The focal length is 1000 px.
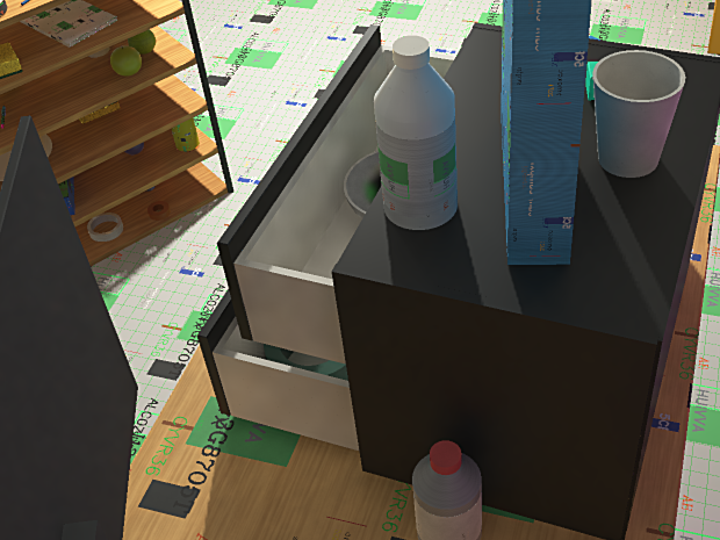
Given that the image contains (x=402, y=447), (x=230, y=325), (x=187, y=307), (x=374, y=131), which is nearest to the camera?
(x=402, y=447)

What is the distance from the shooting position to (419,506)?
96.5 cm

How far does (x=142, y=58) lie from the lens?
2628 mm

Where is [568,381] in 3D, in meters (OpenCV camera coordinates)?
(0.180, 0.097, 0.858)

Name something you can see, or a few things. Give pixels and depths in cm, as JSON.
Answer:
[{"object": "bottle", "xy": [416, 139], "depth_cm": 83.2}, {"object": "cup", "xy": [634, 121], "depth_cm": 87.3}]

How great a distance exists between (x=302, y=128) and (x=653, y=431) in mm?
508

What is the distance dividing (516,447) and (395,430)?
129 mm

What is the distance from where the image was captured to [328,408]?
3.494ft

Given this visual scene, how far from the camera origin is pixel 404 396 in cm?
96.6

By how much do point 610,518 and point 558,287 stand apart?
282 mm

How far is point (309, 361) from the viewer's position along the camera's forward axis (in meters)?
1.195

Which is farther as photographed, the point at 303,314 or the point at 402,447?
the point at 402,447

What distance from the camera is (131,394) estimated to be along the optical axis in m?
1.010

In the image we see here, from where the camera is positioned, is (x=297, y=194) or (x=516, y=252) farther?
(x=297, y=194)

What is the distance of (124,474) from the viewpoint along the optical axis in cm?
94.8

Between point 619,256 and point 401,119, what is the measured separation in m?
0.225

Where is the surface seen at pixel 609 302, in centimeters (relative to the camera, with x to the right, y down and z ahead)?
(20.7, 2.7, 82.2)

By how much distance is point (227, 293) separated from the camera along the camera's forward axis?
3.603 ft
